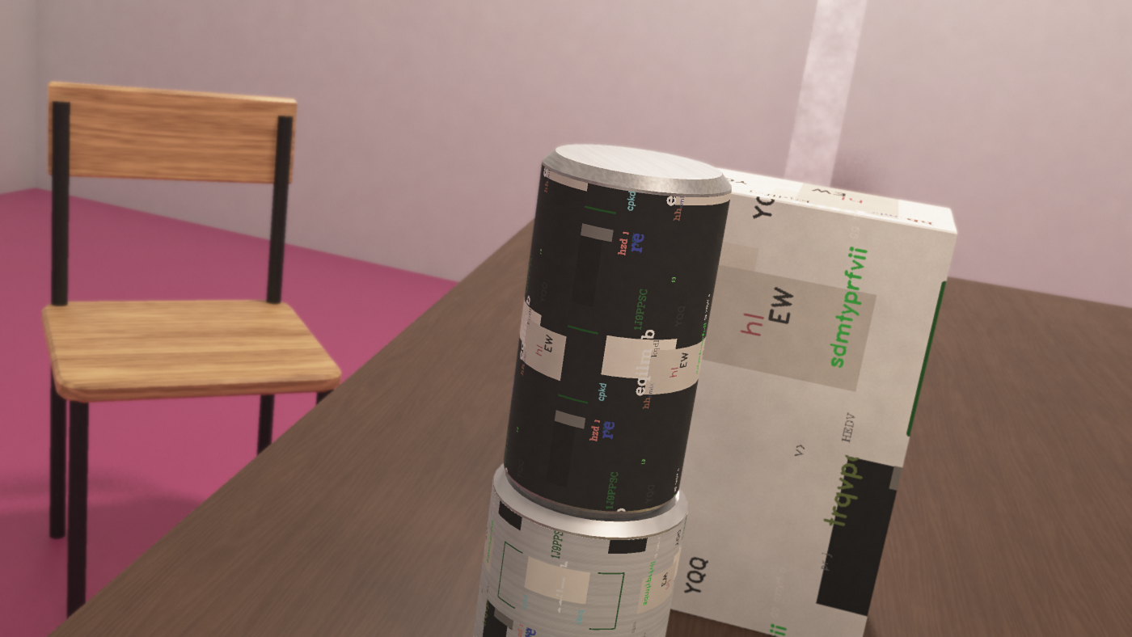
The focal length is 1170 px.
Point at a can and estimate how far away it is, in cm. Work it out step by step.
Location: (614, 327)
Edge pixels: (521, 317), (703, 347)
Apparent size = √((703 − 521)² + (347 − 317)²) = 184 px
Real size ≈ 6.4 cm
Depth = focal length × real size / apparent size = 1170 × 6.4 / 184 = 40.7 cm
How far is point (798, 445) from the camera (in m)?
0.536
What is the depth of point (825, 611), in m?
0.553
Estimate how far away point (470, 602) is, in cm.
55.6
